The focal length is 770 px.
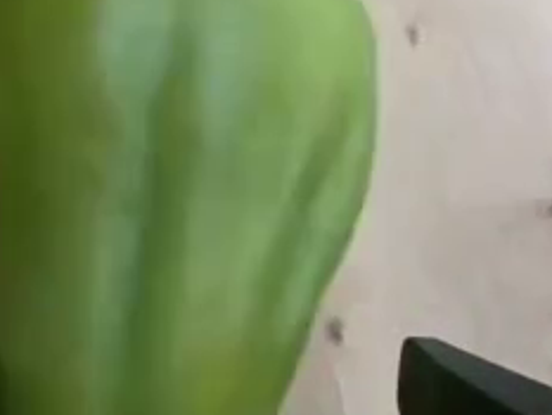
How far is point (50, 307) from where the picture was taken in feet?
0.314

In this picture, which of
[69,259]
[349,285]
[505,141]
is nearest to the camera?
[69,259]

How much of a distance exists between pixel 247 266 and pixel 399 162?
8.1 centimetres

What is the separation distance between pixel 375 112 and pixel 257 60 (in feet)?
0.088

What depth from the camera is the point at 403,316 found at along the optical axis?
157 mm

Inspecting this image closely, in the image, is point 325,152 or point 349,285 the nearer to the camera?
point 325,152

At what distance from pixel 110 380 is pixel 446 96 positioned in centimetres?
12.2

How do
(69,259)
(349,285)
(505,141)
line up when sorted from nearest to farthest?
1. (69,259)
2. (349,285)
3. (505,141)

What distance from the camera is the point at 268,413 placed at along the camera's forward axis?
11.2 cm

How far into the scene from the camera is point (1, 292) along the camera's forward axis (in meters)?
0.098

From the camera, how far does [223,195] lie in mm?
101

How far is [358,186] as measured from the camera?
0.391ft

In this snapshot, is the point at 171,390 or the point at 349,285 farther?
the point at 349,285

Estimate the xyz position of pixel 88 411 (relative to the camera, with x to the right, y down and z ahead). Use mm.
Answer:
(-24, 27, 97)

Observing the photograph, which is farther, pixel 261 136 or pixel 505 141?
pixel 505 141

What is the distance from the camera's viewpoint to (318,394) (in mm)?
141

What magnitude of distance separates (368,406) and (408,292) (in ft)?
0.087

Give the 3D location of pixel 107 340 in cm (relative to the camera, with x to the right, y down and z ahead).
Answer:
(-2.2, 1.7, 9.6)

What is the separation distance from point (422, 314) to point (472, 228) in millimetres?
26

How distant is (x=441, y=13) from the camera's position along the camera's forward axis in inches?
8.16

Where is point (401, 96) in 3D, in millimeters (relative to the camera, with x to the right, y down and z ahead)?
(27, -25, 187)

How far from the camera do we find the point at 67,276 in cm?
9.5

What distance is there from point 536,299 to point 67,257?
0.110 meters
